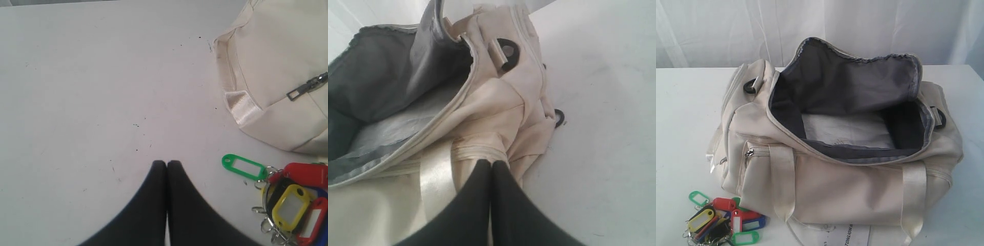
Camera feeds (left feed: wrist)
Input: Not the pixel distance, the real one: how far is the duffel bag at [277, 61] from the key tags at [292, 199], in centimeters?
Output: 15.3 cm
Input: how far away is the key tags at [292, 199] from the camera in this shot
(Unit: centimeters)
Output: 22.7 cm
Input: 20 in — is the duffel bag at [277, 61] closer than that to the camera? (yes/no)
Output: yes
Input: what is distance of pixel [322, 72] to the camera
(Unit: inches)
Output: 9.8 in
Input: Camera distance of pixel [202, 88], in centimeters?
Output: 38.0 cm
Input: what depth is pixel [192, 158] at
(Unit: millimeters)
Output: 285 mm
